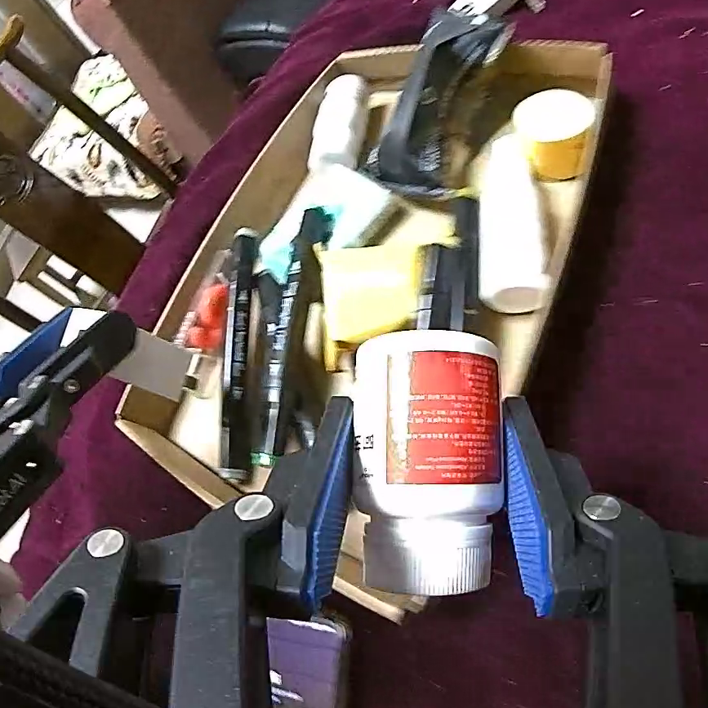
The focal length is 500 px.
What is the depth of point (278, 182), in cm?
32.1
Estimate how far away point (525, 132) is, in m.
0.241
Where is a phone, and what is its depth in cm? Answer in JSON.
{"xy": [306, 652], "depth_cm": 17.1}
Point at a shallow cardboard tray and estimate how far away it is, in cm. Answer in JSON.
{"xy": [179, 434], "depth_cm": 26.2}
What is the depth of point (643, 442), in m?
0.184
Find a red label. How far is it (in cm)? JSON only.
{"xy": [451, 445], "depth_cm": 9.4}
